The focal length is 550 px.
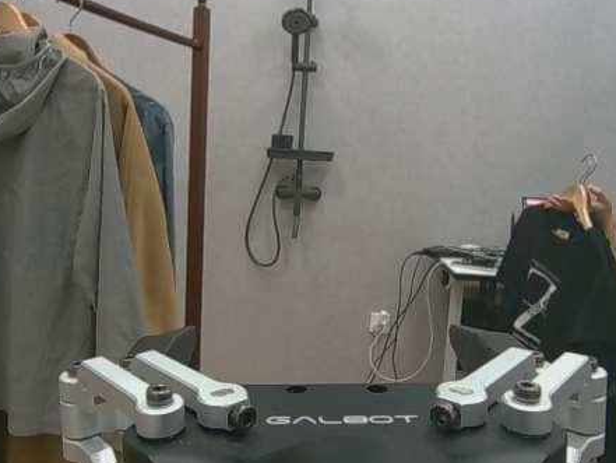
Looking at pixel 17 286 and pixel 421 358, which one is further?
pixel 421 358

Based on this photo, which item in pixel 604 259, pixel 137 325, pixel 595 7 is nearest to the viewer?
pixel 137 325

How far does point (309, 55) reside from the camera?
2.27m

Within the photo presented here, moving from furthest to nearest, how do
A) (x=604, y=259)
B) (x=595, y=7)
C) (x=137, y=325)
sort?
(x=595, y=7) → (x=604, y=259) → (x=137, y=325)

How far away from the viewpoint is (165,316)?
100.1 centimetres

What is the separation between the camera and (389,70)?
7.497 ft

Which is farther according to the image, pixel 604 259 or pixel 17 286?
pixel 604 259

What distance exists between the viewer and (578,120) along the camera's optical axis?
7.570 feet

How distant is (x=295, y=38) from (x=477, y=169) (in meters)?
0.94

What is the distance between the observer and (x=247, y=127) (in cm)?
232.4

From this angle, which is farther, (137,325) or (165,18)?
(165,18)

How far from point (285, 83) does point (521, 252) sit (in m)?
1.20

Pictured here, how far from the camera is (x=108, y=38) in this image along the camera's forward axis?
89.67 inches

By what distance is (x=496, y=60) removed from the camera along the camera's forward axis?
2.27 meters

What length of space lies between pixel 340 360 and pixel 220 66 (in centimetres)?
137.2

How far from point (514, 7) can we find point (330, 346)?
5.337ft

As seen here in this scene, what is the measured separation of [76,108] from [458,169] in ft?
5.64

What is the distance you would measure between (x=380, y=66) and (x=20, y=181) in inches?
64.21

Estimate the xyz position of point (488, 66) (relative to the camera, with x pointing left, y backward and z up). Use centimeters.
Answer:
(-74.9, -227.8, 68.7)

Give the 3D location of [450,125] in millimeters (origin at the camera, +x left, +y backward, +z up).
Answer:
(-598, -2314, 448)

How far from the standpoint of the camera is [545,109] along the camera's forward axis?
2302 millimetres

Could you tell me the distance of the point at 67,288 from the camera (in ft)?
3.00

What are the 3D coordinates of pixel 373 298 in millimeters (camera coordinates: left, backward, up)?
(-284, -2422, -291)
